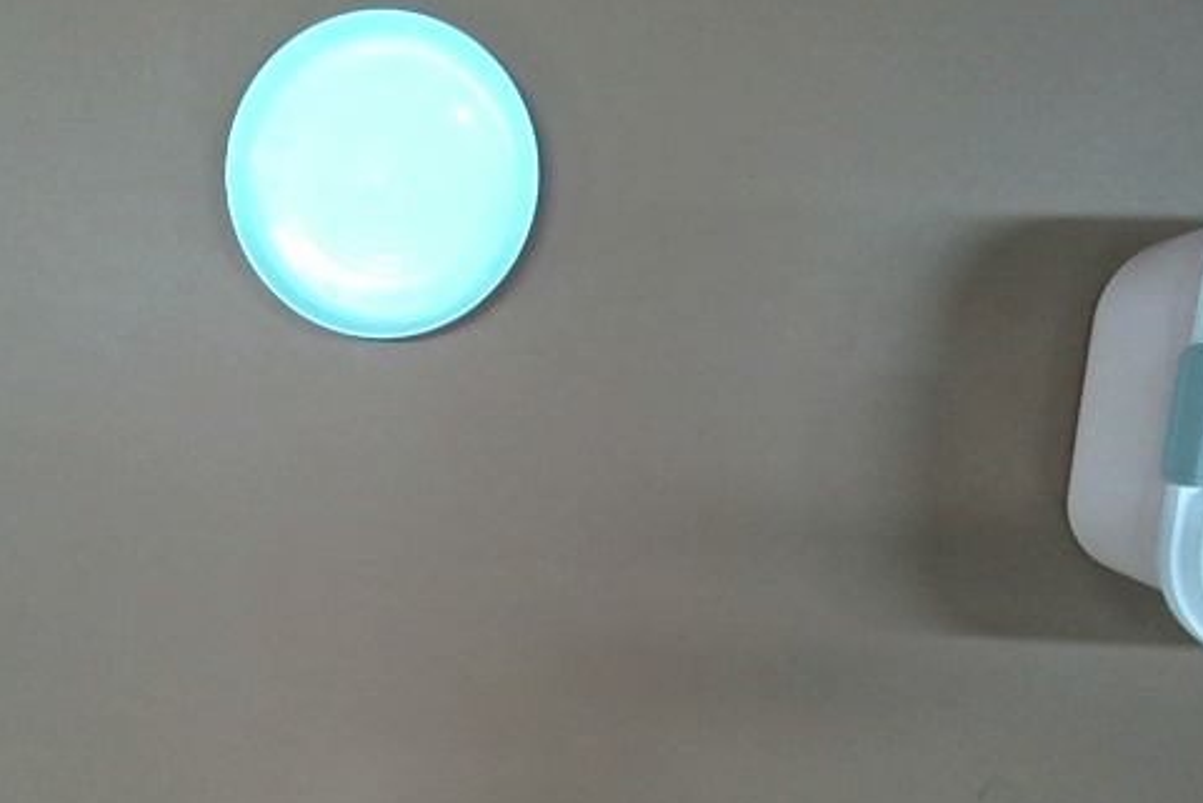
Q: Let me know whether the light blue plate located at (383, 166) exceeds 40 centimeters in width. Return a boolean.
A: False
